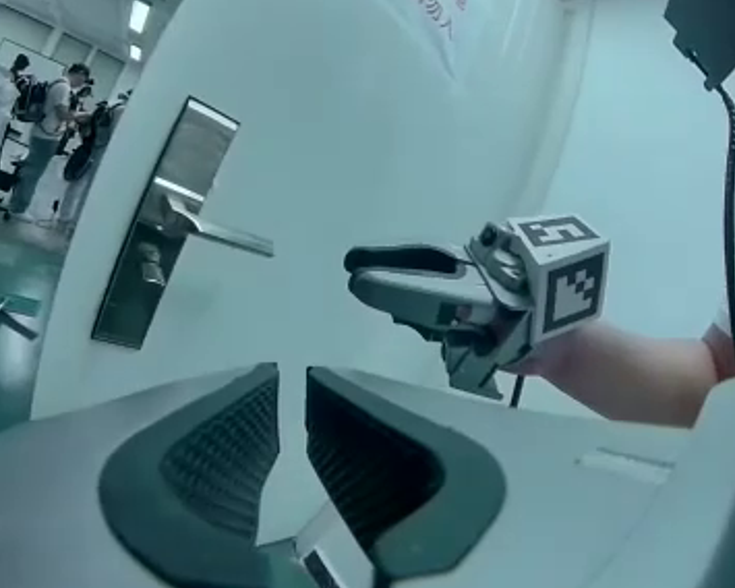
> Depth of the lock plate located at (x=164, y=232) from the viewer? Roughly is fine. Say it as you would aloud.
Two hundred ninety-seven millimetres
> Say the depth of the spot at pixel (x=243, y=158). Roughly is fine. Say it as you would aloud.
Three hundred twenty-two millimetres
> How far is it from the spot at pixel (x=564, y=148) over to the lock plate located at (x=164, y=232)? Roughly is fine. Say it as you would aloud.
Nine hundred twelve millimetres
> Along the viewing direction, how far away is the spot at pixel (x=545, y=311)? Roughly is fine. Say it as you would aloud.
Two hundred twenty-one millimetres
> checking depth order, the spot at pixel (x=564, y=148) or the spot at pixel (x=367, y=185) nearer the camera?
The spot at pixel (x=367, y=185)
